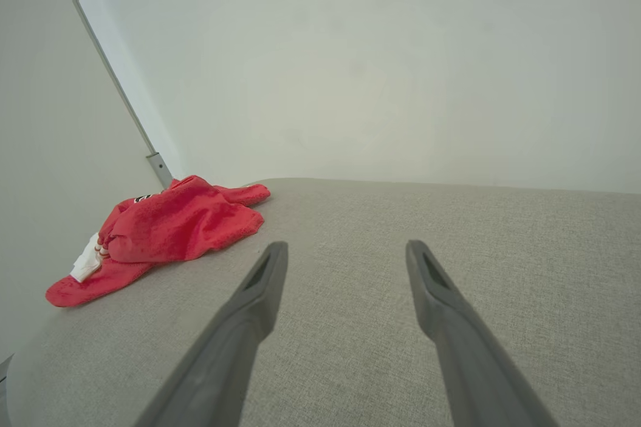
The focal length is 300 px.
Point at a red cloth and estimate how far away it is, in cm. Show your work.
Position in the image: (171, 225)
Edges: (138, 197), (164, 262)
Span in the image = √((164 - 138)² + (262 - 197)²) = 70 px
Actual span ≈ 7.8 cm
Distance from the camera = focal length · actual span / span in the image = 300 · 7.8 / 70 = 33.4 cm
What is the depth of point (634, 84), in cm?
36.1
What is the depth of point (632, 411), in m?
0.138
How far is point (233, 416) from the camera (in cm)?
6.3
